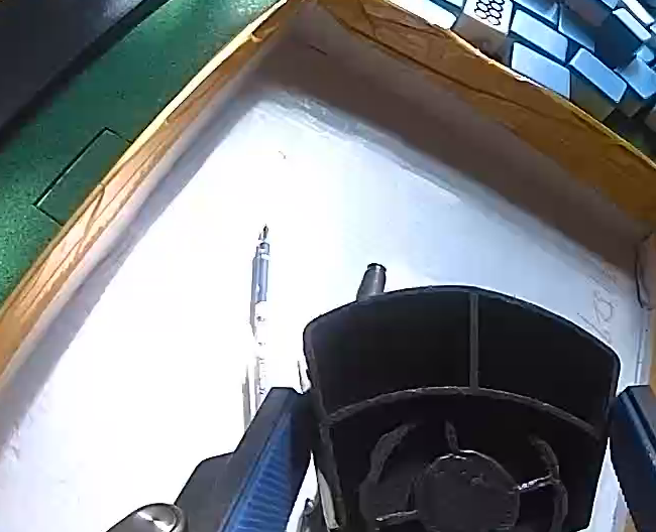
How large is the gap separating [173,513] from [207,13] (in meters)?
0.278

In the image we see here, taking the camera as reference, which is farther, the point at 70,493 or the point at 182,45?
the point at 182,45

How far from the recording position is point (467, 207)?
11.01 inches

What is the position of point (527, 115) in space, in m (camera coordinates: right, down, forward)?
(0.095, -0.074, 0.284)

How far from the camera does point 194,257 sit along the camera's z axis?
229 mm

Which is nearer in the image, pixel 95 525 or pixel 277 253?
pixel 95 525

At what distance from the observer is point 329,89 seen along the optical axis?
287mm

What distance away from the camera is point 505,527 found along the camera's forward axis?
10.3cm

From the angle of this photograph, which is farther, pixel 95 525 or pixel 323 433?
pixel 95 525

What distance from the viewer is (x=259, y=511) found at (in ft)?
0.303

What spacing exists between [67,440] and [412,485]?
127mm

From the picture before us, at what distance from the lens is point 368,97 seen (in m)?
0.292

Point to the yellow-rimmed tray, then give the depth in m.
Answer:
[489, 80], 0.279 m

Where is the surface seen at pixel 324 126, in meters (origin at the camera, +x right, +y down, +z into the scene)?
(-0.003, -0.063, 0.276)

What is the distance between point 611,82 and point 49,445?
0.365 metres

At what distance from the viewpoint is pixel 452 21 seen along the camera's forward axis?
1.086ft

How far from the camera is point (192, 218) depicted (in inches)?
9.27

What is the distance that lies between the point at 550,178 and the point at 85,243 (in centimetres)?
22.1
